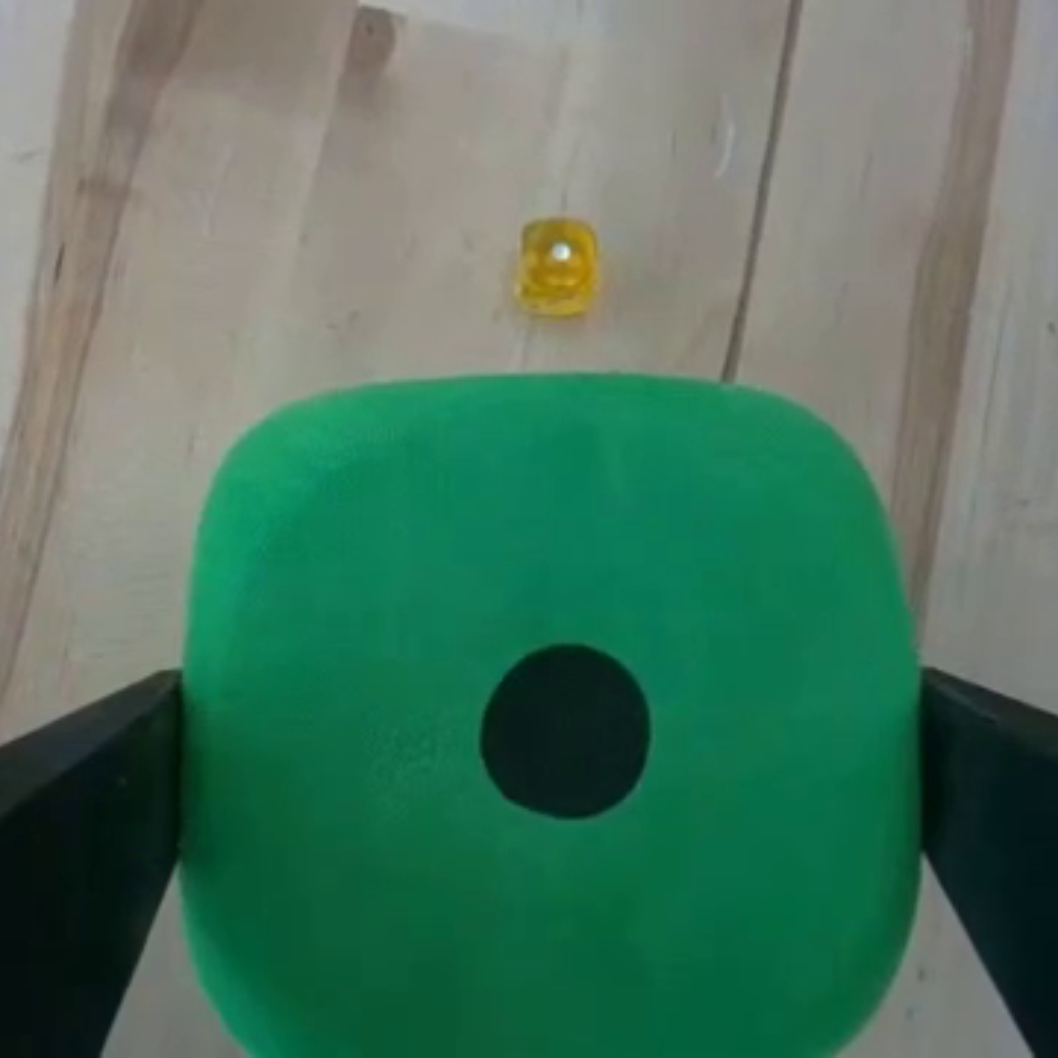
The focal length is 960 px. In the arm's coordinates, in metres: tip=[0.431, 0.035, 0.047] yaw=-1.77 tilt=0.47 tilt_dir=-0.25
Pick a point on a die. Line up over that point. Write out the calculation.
Die: at (548, 733)
Where the gripper would land: (551, 702)
Offset right in the picture ≈ -0.002 m
Offset up in the picture ≈ -0.002 m
Picture right, in the arm's axes = (cos(yaw), sin(yaw)) = (cos(-1.77), sin(-1.77)) = (-0.198, -0.980)
Picture up, in the arm's axes = (-sin(yaw), cos(yaw)) = (0.980, -0.198)
Move = offset right × picture right + offset up × picture up = -0.002 × (-0.198, -0.980) + (-0.002) × (0.980, -0.198) = (-0.002, 0.002) m
New position = tip + move = (0.431, 0.035) + (-0.002, 0.002) = (0.429, 0.037) m
Length of the move = √((-0.002)² + 0.002²) = 0.003 m
Already lined up (within 0.02 m)? 0.003 < 0.02, so yes
